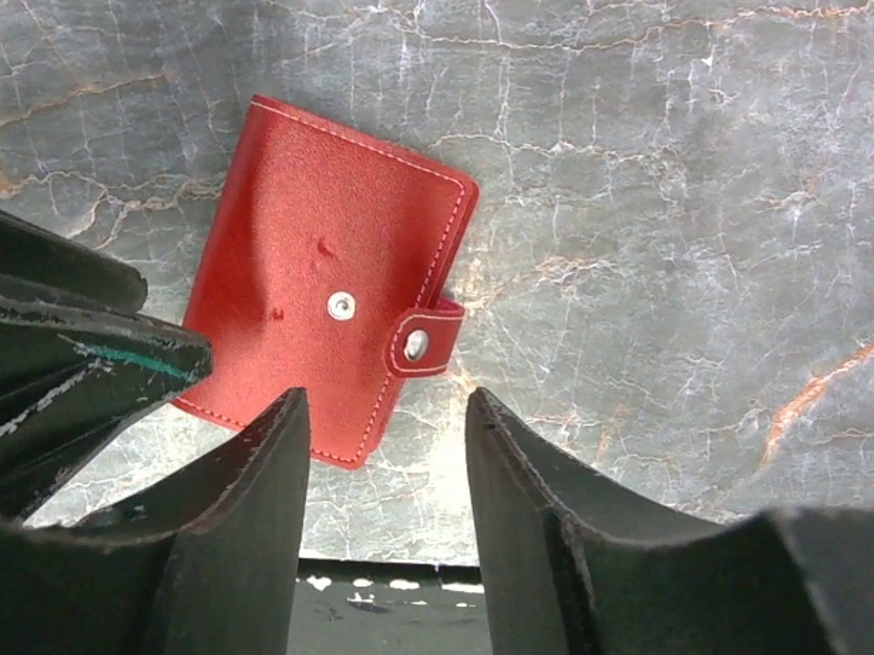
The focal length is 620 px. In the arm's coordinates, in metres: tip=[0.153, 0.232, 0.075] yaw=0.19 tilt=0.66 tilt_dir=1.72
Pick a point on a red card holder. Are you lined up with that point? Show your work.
Red card holder: pixel (319, 313)
Where the gripper would land if lowered vertically: (385, 357)
Error right in the image ≈ -0.021 m
Error up in the image ≈ 0.011 m
Image right, in the arm's axes = (cos(yaw), sin(yaw)) = (cos(0.19), sin(0.19)) = (0.982, 0.189)
Image up, in the arm's axes = (-sin(yaw), cos(yaw)) = (-0.189, 0.982)
Move = error right × image right + error up × image up = -0.021 × (0.982, 0.189) + 0.011 × (-0.189, 0.982) = (-0.023, 0.007) m
Target = tip + move = (0.153, 0.232) + (-0.023, 0.007) = (0.130, 0.239) m
Length of the move = √((-0.023)² + 0.007²) = 0.024 m
Lined up (within 0.02 m)? 0.024 ≥ 0.02, so no
